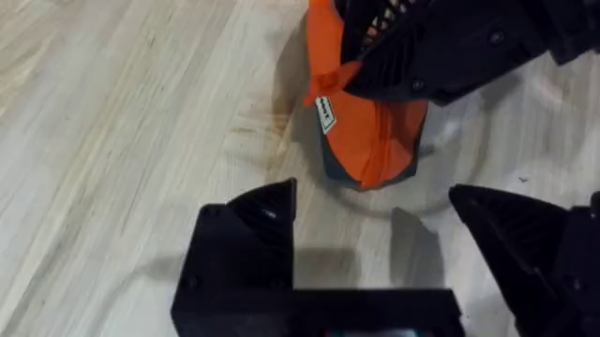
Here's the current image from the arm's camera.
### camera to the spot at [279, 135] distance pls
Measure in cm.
30.6 centimeters

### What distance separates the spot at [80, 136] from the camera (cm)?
29.0 centimeters

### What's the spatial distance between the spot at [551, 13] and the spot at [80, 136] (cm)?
32.4 centimeters

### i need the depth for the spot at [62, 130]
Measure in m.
0.290 meters

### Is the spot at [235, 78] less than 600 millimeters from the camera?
yes

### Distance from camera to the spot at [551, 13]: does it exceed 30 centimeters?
no

